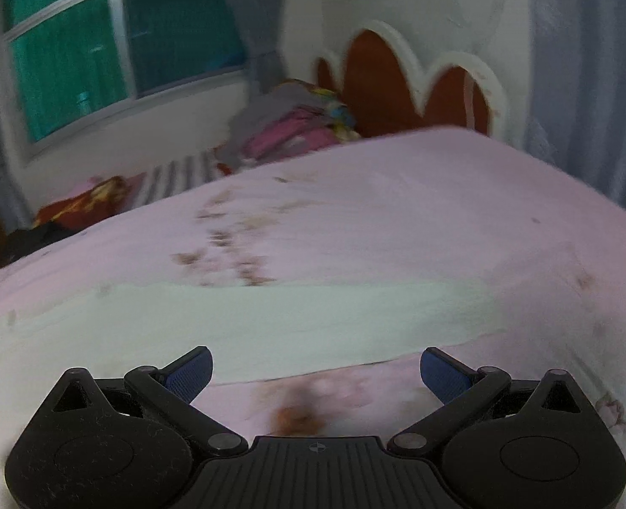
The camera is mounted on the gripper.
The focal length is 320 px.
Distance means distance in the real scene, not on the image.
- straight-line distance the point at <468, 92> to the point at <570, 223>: 0.596 meters
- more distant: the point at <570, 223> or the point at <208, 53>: the point at <208, 53>
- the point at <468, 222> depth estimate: 0.378 meters
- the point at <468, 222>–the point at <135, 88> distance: 1.963 meters
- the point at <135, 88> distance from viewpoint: 1.504 meters
